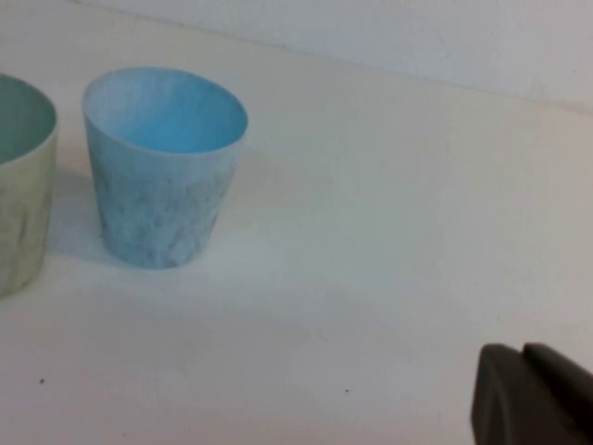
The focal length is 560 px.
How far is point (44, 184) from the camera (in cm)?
23.8
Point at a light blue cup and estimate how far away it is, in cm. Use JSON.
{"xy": [164, 164], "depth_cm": 23.8}
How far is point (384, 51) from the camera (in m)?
0.516
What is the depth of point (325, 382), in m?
0.274
